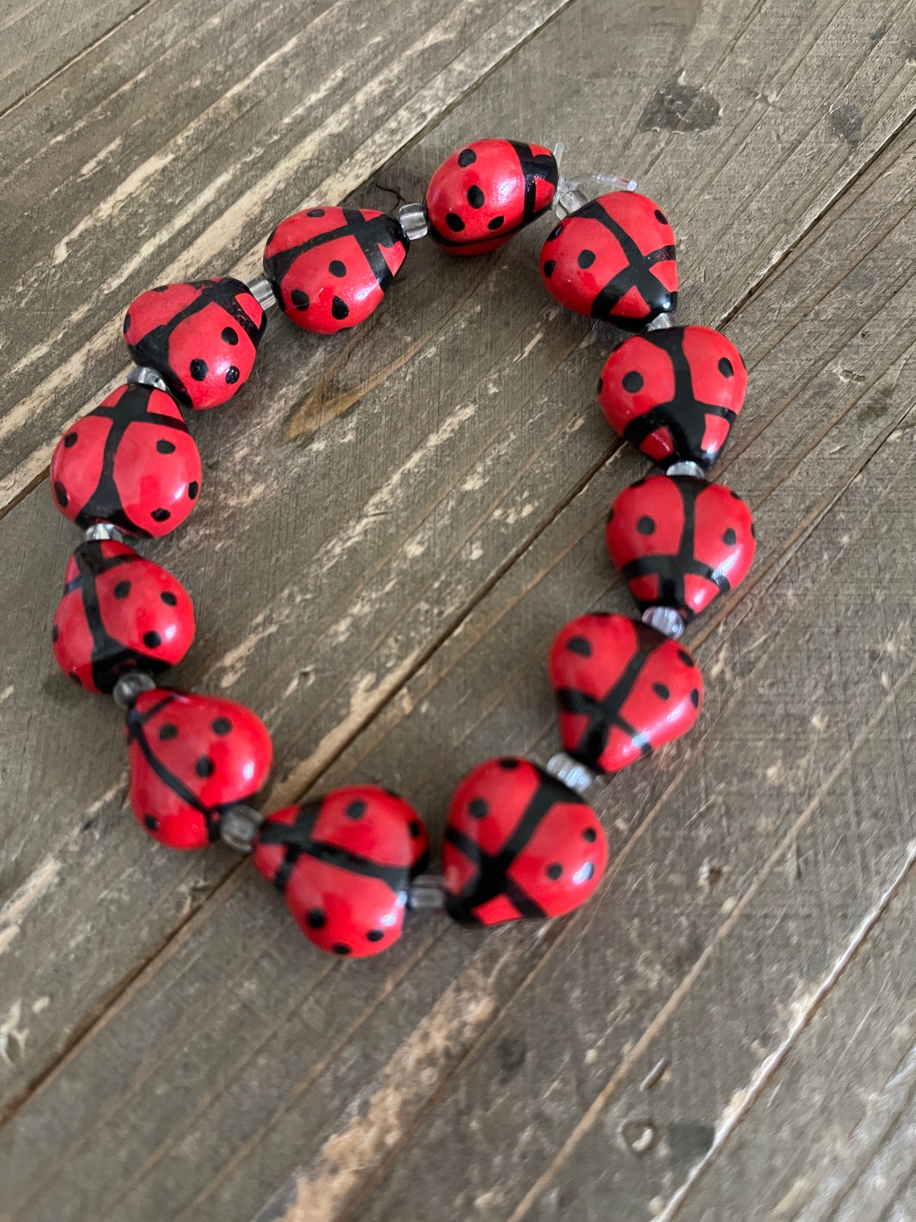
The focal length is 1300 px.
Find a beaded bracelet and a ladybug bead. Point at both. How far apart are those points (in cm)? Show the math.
Beaded bracelet: at (589, 659), depth ≈ 12.2 cm
Ladybug bead: at (346, 865), depth ≈ 11.6 cm
Gap across the image ≈ 2.9 cm
Depth gap = 12.2 - 11.6 = 0.6 cm
Distance = √(gap across the image² + depth gap²) = √(2.9² + 0.6²) = 3.0 cm
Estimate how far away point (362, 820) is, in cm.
11.7
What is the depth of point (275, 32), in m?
0.162
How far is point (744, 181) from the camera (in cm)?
15.2
